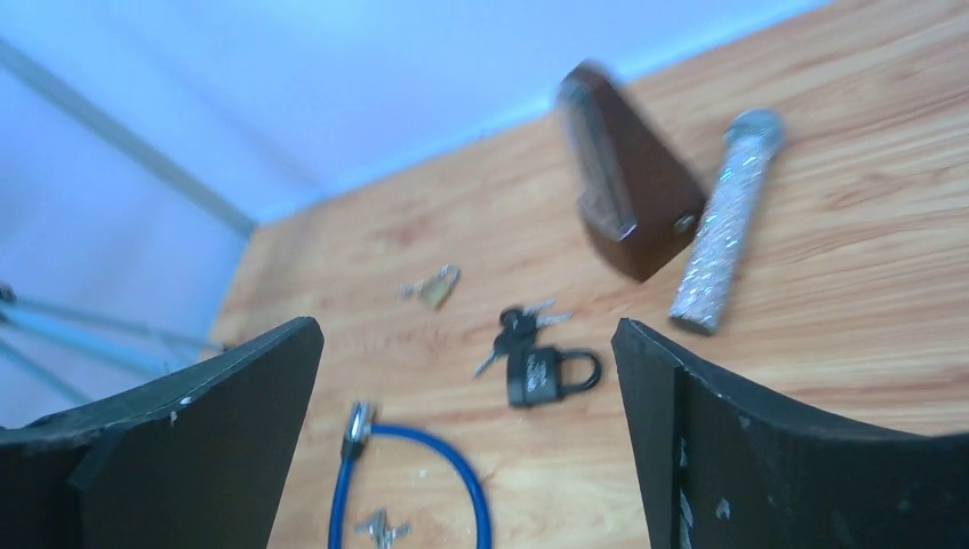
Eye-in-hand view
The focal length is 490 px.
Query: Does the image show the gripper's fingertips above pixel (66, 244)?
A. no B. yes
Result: A. no
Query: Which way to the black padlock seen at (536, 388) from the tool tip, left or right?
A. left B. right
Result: B. right
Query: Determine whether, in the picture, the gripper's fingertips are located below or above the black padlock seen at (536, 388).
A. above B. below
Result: A. above
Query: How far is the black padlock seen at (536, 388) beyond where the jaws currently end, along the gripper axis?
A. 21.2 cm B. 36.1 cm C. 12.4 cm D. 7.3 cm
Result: C. 12.4 cm
